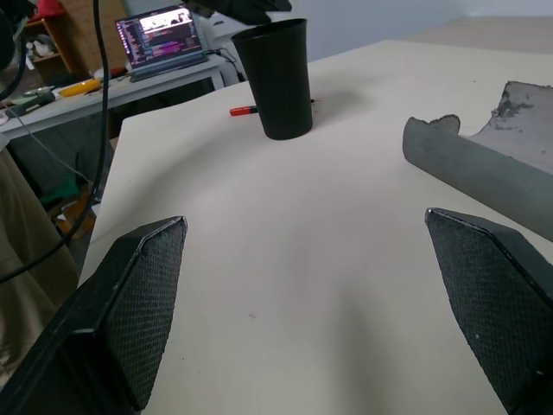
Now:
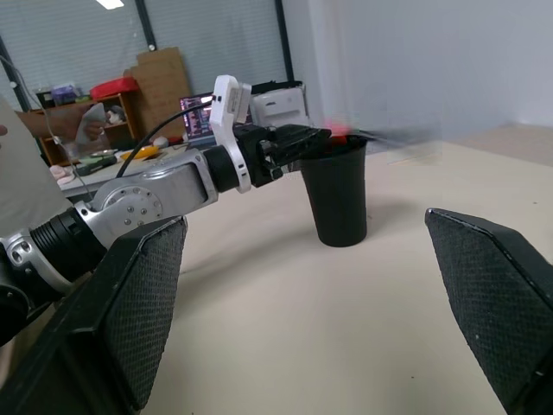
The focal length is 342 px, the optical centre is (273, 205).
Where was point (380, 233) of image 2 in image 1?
[327, 123]
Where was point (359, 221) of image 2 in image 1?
[305, 111]
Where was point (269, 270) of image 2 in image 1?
[216, 167]
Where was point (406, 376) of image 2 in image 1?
[345, 231]
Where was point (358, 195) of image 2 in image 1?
[301, 82]
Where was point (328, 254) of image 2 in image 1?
[275, 146]
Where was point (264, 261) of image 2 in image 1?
[211, 161]
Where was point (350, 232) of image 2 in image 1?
[296, 122]
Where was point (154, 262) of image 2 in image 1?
on the gripper
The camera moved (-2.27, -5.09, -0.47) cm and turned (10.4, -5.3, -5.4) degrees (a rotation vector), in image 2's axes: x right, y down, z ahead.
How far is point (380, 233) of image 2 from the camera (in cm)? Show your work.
Match in image 1: (327, 123)
Lens distortion: small
With the camera's turn undone = (327, 123) rotated by (-10.4, 5.3, 5.4) degrees = (363, 192)
Disparity in y = 192 - 233 = -41 px
Pixels from centre = 192 - 205 = -13 px
Depth = (focal length × move down - pixels from centre × move ahead) / disparity = (342 × (-5.09) - (-13) × (-0.47)) / (-41) = (-1740.78 - 6.11) / (-41) = -1746.89 / (-41) = 42.6 cm
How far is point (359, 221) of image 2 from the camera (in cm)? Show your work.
Match in image 1: (305, 111)
Lens distortion: small
With the camera's turn undone = (305, 111) rotated by (-10.4, 5.3, 5.4) degrees = (342, 179)
Disparity in y = 179 - 221 = -42 px
Pixels from centre = 179 - 205 = -26 px
Depth = (focal length × move down - pixels from centre × move ahead) / disparity = (342 × (-5.09) - (-26) × (-0.47)) / (-42) = (-1740.78 - 12.22) / (-42) = -1753 / (-42) = 41.7 cm
